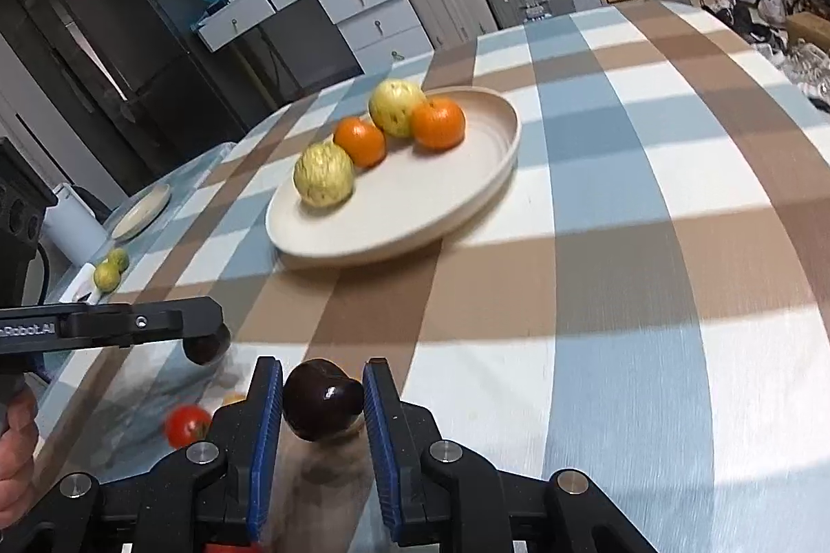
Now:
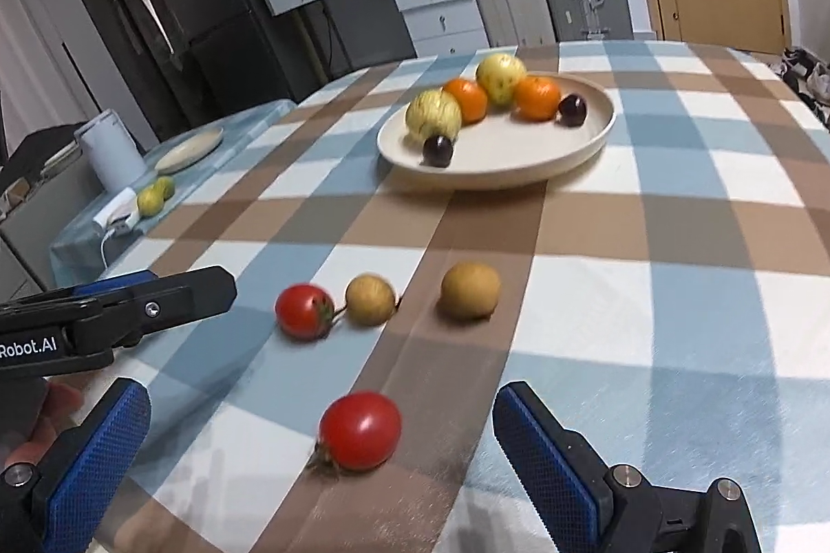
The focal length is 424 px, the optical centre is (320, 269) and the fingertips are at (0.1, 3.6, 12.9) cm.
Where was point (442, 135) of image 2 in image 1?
[331, 197]
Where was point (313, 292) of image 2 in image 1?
[194, 414]
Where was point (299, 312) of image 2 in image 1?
[180, 436]
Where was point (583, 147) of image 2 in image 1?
[481, 187]
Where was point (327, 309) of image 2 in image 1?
[205, 430]
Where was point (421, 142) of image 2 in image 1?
[315, 206]
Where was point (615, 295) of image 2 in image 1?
[505, 393]
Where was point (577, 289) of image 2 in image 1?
[459, 390]
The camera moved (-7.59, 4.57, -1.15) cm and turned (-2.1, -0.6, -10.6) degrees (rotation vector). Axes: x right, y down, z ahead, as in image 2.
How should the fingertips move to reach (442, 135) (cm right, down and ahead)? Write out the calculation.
Same point in image 1: (331, 197)
Lens distortion: too large to triangulate
Estimated depth ≈ 31.0 cm
Right of the camera ≈ 9.6 cm
Down from the camera ≈ -10.5 cm
From the fingertips = (right, down, depth) - fingertips = (9.6, -10.5, 31.0) - (0.1, 3.6, 12.9) = (9.5, -14.1, 18.1) cm
Between the fingers? no
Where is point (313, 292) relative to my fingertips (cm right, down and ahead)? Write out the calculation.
Same point in image 1: (194, 414)
Lens distortion: too large to triangulate
Estimated depth ≈ 22.8 cm
Right of the camera = (x - centre x) · depth / focal length = (313 - 320) · 22.8 / 424 = -0.4 cm
Down from the camera = (y - centre y) · depth / focal length = (292 - 269) · 22.8 / 424 = 1.2 cm
From the fingertips = (right, down, depth) - fingertips = (-0.4, 1.2, 22.8) - (0.1, 3.6, 12.9) = (-0.5, -2.4, 9.9) cm
Between the fingers? no
